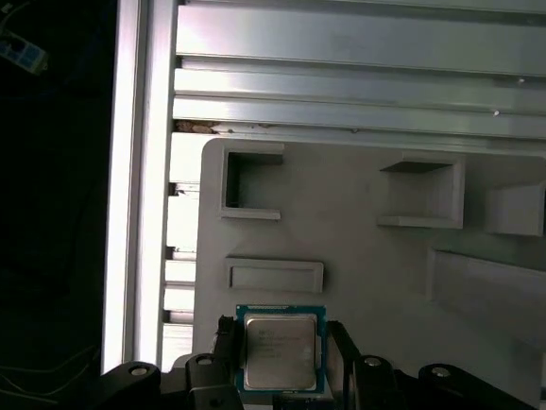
camera range to the tray seen at (x=361, y=256) (centimetres) = 22.8
nearer the camera, the spot at (x=369, y=272) or the single cpu seen at (x=280, y=353) = single cpu seen at (x=280, y=353)
Distance (the spot at (x=369, y=272), the single cpu seen at (x=280, y=353)) (centimetres) = 9.7
depth to the spot at (x=175, y=131) (centimetres) = 23.7
the spot at (x=320, y=157) depth from viewpoint (centimetres) = 22.9
depth at the spot at (x=196, y=147) (centimetres) = 23.3
